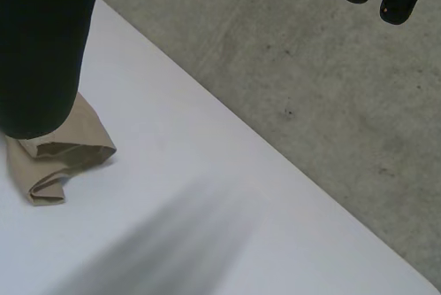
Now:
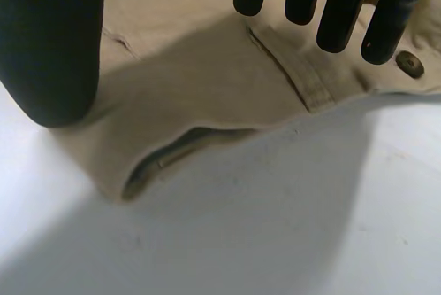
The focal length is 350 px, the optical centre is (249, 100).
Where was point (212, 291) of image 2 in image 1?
out of view
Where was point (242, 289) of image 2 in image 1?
out of view
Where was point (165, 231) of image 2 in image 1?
out of view
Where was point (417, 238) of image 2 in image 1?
out of view
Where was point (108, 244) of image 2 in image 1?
out of view
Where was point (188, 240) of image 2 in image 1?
out of view
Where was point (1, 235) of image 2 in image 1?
out of view
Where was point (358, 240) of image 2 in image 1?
out of view
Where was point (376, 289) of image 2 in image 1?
out of view
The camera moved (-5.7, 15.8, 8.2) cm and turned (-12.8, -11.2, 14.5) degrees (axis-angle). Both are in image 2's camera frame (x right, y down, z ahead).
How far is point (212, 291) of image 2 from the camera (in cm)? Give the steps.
Same point in image 1: out of view, so can't triangulate
Estimated depth: about 21.5 cm
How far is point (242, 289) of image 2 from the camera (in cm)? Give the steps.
Same point in image 1: out of view, so can't triangulate
Estimated depth: about 21.7 cm
